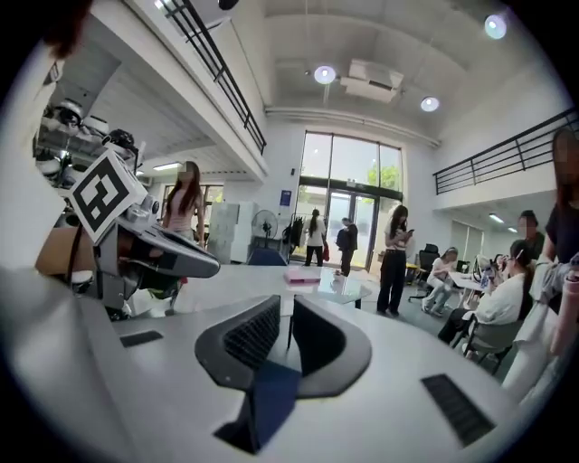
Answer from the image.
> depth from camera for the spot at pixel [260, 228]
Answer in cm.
Approx. 368.9 centimeters
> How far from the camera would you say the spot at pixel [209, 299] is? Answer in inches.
Approx. 21.0 inches
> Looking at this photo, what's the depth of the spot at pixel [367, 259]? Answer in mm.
Approx. 3838 millimeters
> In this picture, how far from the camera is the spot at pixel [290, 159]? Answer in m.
Approx. 3.901 meters
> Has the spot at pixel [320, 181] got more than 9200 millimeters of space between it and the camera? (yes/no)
No
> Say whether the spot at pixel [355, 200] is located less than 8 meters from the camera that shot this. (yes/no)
Yes
